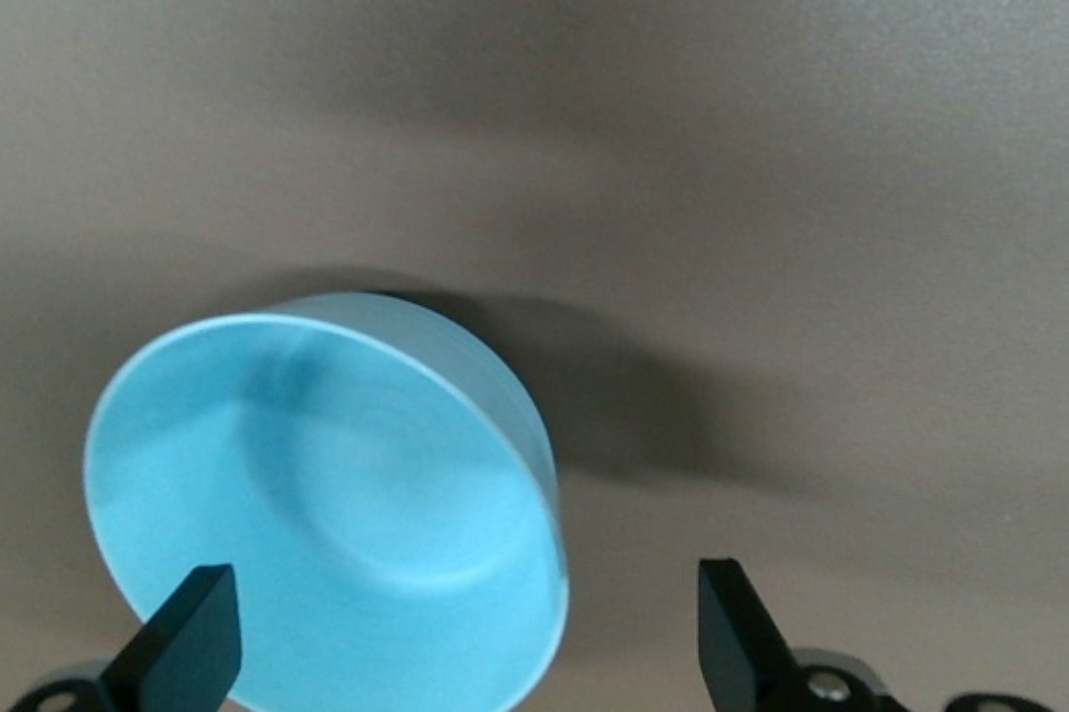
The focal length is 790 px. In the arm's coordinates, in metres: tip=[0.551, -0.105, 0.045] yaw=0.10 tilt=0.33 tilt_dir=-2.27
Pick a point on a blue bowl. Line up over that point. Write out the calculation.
Blue bowl: pixel (329, 526)
Spot straight below the gripper: (526, 450)
Gap right in the picture ≈ -0.062 m
Gap up in the picture ≈ -0.033 m
Picture right, in the arm's axes = (cos(yaw), sin(yaw)) = (cos(0.10), sin(0.10)) = (0.995, 0.100)
Picture up, in the arm's axes = (-sin(yaw), cos(yaw)) = (-0.100, 0.995)
Move = gap right × picture right + gap up × picture up = -0.062 × (0.995, 0.100) + (-0.033) × (-0.100, 0.995) = (-0.058, -0.039) m
New position = tip + move = (0.551, -0.105) + (-0.058, -0.039) = (0.493, -0.144) m
Length of the move = √((-0.058)² + (-0.039)²) = 0.070 m
Lined up already (within 0.02 m)? 0.070 ≥ 0.02, so no
